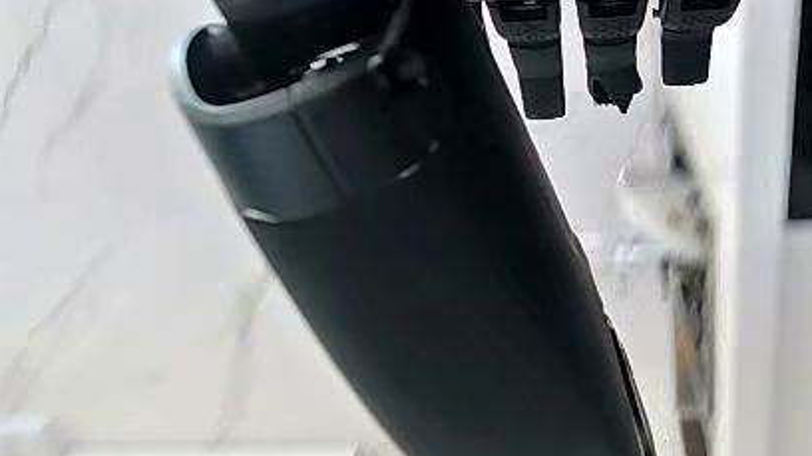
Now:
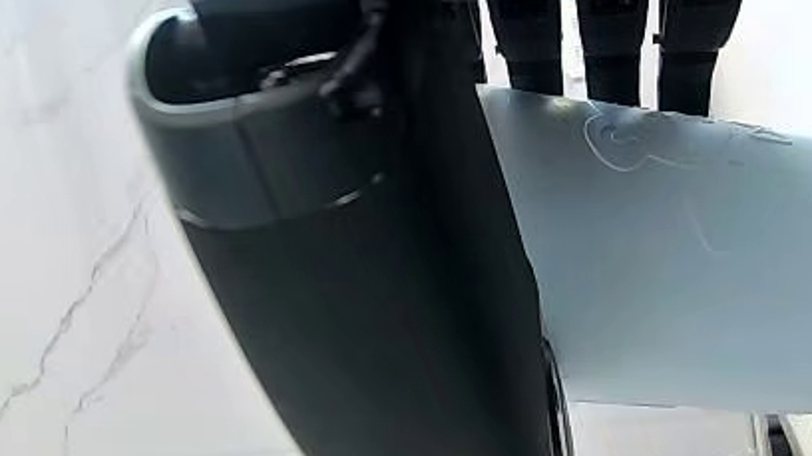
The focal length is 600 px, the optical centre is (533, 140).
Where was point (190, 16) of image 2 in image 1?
on the gripper
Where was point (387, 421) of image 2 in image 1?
on the gripper
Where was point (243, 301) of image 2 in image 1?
on the gripper
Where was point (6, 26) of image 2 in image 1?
out of view
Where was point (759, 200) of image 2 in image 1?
out of view
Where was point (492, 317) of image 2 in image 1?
on the gripper
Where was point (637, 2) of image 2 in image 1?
on the gripper
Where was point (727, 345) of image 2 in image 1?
out of view
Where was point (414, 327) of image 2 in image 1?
on the gripper
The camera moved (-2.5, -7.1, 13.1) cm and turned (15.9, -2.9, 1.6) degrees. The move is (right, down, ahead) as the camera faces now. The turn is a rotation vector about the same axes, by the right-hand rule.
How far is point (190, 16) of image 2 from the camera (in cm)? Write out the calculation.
Match in image 1: it moves with the camera, so can't triangulate
Depth by eye ≈ 6.4 cm
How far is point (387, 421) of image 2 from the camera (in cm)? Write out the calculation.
Match in image 1: it moves with the camera, so can't triangulate
Depth by eye ≈ 7.8 cm
